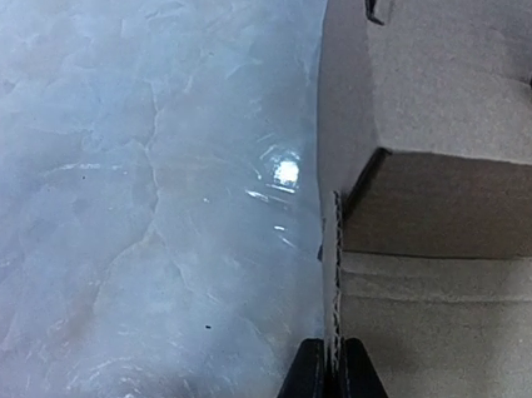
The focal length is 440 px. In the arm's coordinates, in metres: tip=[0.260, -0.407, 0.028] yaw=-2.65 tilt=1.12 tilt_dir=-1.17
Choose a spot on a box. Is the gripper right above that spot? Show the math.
Box: pixel (487, 194)
Where the gripper would land: (316, 366)
Error right in the picture ≈ 0.033 m
Error up in the picture ≈ 0.031 m
Picture right, in the arm's axes = (cos(yaw), sin(yaw)) = (cos(-2.65), sin(-2.65)) = (-0.882, -0.472)
Picture up, in the arm's axes = (-sin(yaw), cos(yaw)) = (0.472, -0.882)
Move = error right * picture right + error up * picture up = 0.033 * (-0.882, -0.472) + 0.031 * (0.472, -0.882) = (-0.014, -0.043) m
New position = tip + move = (0.260, -0.407) + (-0.014, -0.043) = (0.246, -0.450) m
Length of the move = sqrt((-0.014)^2 + (-0.043)^2) = 0.045 m
Lined up (within 0.02 m)? 0.045 >= 0.02, so no
